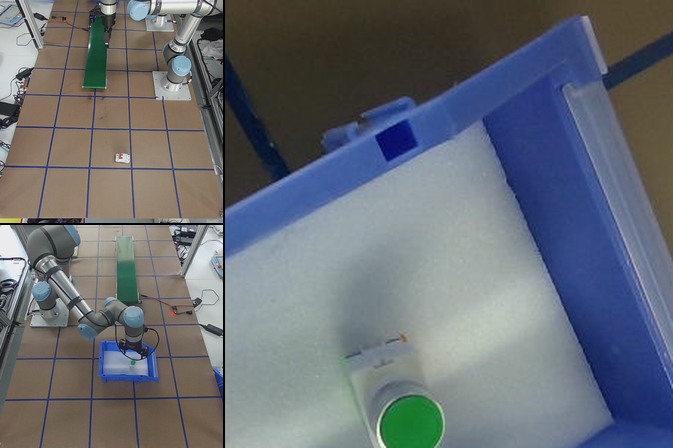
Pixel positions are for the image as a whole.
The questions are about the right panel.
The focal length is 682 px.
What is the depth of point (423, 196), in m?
0.32
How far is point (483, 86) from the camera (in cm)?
21.2
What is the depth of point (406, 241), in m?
0.33
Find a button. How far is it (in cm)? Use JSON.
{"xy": [408, 423], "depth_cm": 30.3}
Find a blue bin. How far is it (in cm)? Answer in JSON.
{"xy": [585, 211], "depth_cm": 28.5}
